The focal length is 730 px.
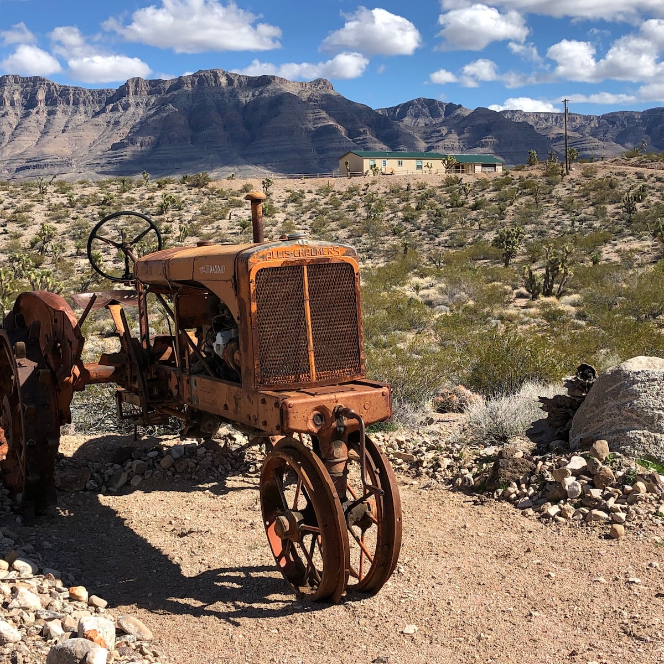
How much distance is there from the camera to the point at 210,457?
7.24 metres

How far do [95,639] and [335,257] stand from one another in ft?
8.42

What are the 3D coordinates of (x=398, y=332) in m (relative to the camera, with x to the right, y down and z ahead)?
(1.50, 0.02, 16.42)

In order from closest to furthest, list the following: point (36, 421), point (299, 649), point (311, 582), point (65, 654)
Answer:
point (65, 654)
point (299, 649)
point (311, 582)
point (36, 421)

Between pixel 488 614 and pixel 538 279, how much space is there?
2074 centimetres

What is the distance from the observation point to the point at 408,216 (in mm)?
41531

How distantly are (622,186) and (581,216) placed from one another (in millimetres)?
7664

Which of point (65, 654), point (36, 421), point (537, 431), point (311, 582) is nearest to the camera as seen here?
point (65, 654)

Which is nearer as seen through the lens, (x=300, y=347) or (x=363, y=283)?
(x=300, y=347)

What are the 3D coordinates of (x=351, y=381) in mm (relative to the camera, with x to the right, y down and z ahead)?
(126, 326, 4812)

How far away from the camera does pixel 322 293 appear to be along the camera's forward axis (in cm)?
468

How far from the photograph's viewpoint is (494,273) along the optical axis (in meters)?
25.7

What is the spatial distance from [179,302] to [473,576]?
9.43ft

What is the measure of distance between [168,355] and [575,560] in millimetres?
3538

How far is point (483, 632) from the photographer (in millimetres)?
4074

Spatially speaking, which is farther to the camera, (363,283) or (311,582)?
(363,283)

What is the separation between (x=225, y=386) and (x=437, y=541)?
2.01 meters

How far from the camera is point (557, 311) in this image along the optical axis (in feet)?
61.7

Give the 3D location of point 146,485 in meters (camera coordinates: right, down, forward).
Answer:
(-1.74, 1.45, 6.89)

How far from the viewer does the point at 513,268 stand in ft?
90.0

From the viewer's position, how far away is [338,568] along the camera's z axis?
4.18 metres

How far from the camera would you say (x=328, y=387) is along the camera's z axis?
4.69 metres

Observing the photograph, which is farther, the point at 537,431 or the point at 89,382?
the point at 537,431
